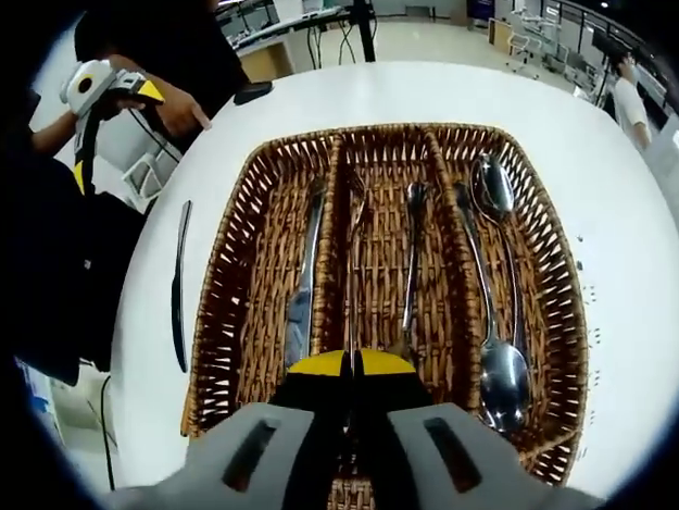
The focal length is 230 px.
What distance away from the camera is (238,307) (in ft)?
0.671

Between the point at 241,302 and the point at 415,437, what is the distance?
7.90 inches

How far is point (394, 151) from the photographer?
0.244 meters

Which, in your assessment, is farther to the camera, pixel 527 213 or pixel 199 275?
pixel 199 275

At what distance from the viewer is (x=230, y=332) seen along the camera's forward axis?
190 millimetres

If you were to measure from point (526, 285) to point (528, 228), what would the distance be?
2.47 inches

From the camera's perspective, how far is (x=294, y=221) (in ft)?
0.784

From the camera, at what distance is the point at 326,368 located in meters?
0.094

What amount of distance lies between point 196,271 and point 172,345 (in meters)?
0.108

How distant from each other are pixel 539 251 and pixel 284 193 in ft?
0.961

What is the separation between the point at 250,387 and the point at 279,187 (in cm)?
22.4

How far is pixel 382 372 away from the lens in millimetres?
87

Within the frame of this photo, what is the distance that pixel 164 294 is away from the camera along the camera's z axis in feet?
0.800

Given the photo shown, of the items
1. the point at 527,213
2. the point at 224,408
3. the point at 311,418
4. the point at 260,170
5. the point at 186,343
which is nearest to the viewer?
the point at 311,418

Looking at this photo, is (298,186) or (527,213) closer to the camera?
(527,213)

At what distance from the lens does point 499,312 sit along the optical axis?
0.538ft

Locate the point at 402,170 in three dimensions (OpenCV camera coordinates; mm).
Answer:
(72, -98, 245)

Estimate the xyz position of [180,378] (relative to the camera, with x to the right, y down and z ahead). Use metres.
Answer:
(-0.175, 0.137, 0.179)

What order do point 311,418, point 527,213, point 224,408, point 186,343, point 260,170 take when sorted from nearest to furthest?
point 311,418, point 224,408, point 527,213, point 186,343, point 260,170

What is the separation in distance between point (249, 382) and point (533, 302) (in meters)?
0.275

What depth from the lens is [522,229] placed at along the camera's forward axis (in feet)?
0.611

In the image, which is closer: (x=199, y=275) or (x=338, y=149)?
(x=338, y=149)

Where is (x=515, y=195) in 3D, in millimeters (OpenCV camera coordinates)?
(201, -67, 199)
